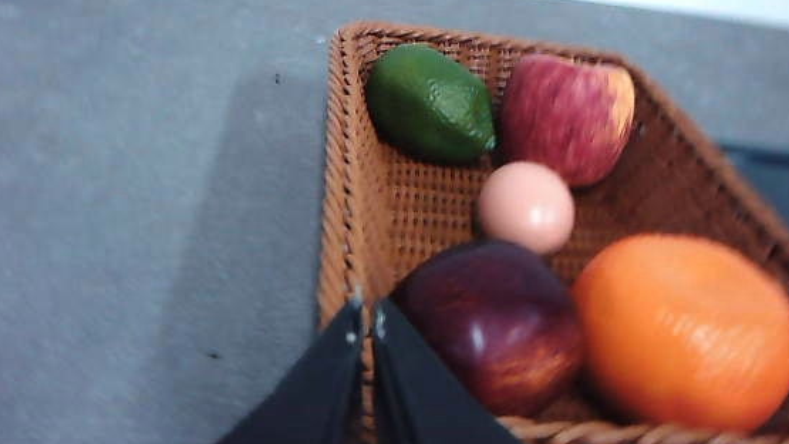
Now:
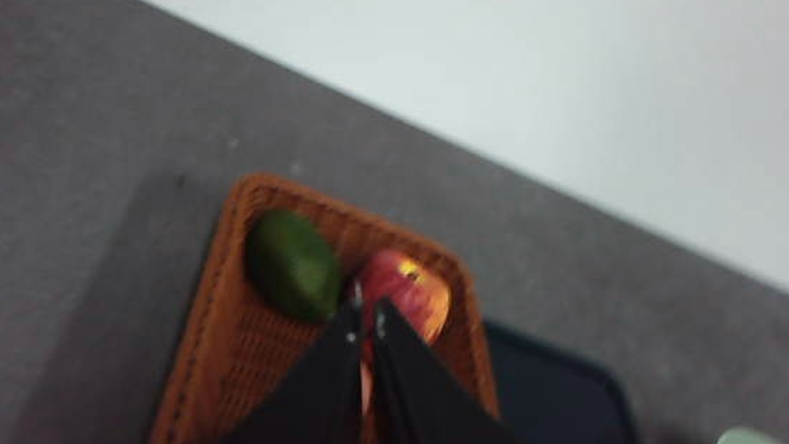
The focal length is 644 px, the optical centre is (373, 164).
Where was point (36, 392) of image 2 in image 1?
[179, 281]
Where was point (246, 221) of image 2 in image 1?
[360, 71]
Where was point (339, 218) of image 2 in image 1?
[463, 46]
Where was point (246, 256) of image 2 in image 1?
[370, 109]
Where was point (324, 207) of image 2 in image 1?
[443, 38]
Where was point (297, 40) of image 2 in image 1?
out of view
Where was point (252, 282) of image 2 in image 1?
[386, 139]
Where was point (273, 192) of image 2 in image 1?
[379, 37]
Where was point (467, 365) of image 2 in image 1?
[679, 145]
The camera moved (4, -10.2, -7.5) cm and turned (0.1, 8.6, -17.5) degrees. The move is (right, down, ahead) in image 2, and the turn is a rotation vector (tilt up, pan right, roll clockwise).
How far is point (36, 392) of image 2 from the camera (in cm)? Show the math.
Match in image 1: (179, 281)
Lens distortion: small
Corrected for the turn = (179, 281) rotated by (-0.1, -8.6, 17.5) degrees = (40, 206)
Disparity in y = 206 - 392 = -186 px
Pixels from centre = 206 - 164 = 42 px
Depth = (focal length · move down - pixels from centre · move ahead) / disparity = (644 · (-10.2) - 42 · (-7.5)) / (-186) = (-6568.8 - (-315)) / (-186) = -6253.8 / (-186) = 33.6 cm
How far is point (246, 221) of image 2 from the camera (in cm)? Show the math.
Match in image 1: (360, 71)
Lens distortion: small
Corrected for the turn = (360, 71) rotated by (-0.1, -8.6, 17.5) degrees = (293, 57)
Disparity in y = 57 - 221 = -164 px
Pixels from centre = 57 - 164 = -107 px
Depth = (focal length · move down - pixels from centre · move ahead) / disparity = (644 · (-10.2) - (-107) · (-7.5)) / (-164) = (-6568.8 - 802.5) / (-164) = -7371.3 / (-164) = 44.9 cm
